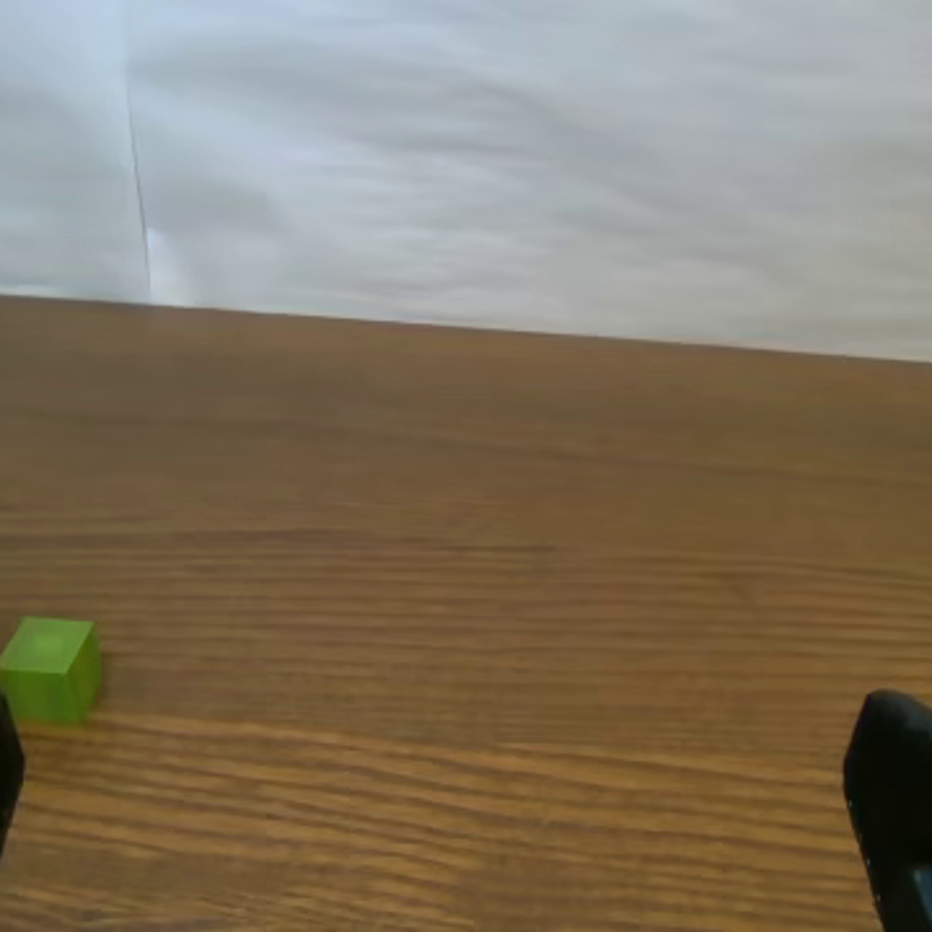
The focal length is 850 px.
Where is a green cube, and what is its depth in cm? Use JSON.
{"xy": [50, 658], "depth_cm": 30.5}
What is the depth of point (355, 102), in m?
0.557
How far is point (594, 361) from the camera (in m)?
0.604
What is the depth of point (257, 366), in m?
0.567
